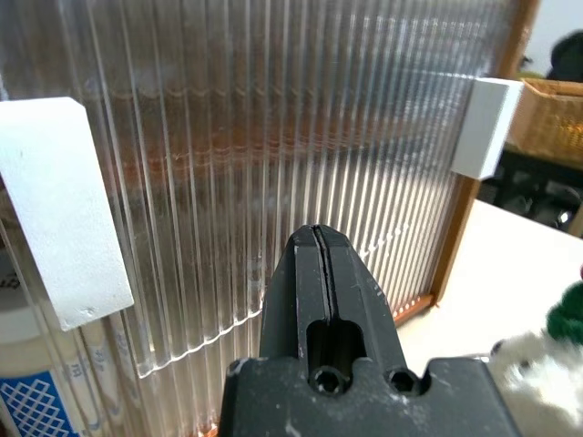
- how far away is the surface at (403, 45) from the camera in this shot
1: 0.17 metres
2: 0.37 metres
- 1
- Give me the depth of the surface at (324, 268).
1: 0.02 metres
2: 0.05 metres
3: 0.08 metres
4: 0.03 metres
- 3
- What distance separates the surface at (324, 268) from the surface at (426, 249)?
1: 0.22 metres
2: 0.46 metres
3: 0.97 metres
- 1
